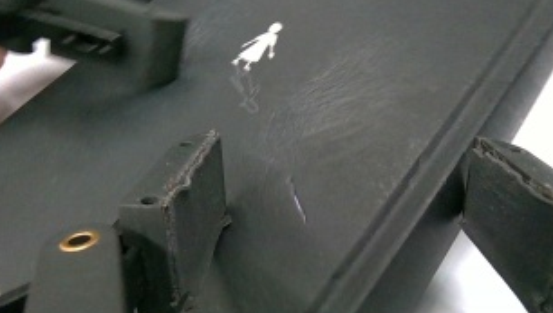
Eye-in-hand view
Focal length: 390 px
The surface at <179, 28> appears at a camera distance of 0.131 m.
A string stretched from the surface at <96, 246> to the surface at <454, 15> would measure 0.110 m.
The surface at <499, 55> has a depth from the camera of 0.096 m.
In the real scene, the surface at <179, 28> and the surface at <499, 55> are separated by 0.097 m, point to point.
Seen from the camera, of the surface at <172, 142> and the surface at <178, 303> the further one is the surface at <172, 142>.
Between the surface at <96, 246> and the surface at <140, 56>, the nearer to the camera turns out to be the surface at <96, 246>.
From the viewpoint of this photo, the surface at <454, 15> is 0.112 m away.
